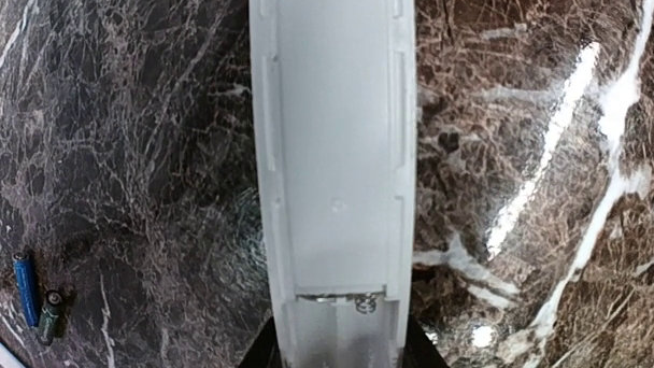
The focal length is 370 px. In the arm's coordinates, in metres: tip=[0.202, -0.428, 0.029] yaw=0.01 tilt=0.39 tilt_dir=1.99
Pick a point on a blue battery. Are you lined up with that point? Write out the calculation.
Blue battery: pixel (25, 272)
Spot straight below the gripper: (344, 332)
Offset right in the picture ≈ -0.161 m
Offset up in the picture ≈ -0.012 m (as if seen from straight overhead; perspective puts the point's pixel above the landing spot)
Picture right, in the arm's axes = (cos(yaw), sin(yaw)) = (cos(0.01), sin(0.01)) = (1.000, 0.010)
Picture up, in the arm's axes = (-sin(yaw), cos(yaw)) = (-0.010, 1.000)
Move = offset right × picture right + offset up × picture up = -0.161 × (1.000, 0.010) + (-0.012) × (-0.010, 1.000) = (-0.161, -0.014) m
Goal = tip + move = (0.202, -0.428) + (-0.161, -0.014) = (0.041, -0.442) m
Distance to move = √((-0.161)² + (-0.014)²) = 0.162 m
Lined up (within 0.02 m)? 0.162 ≥ 0.02, so no
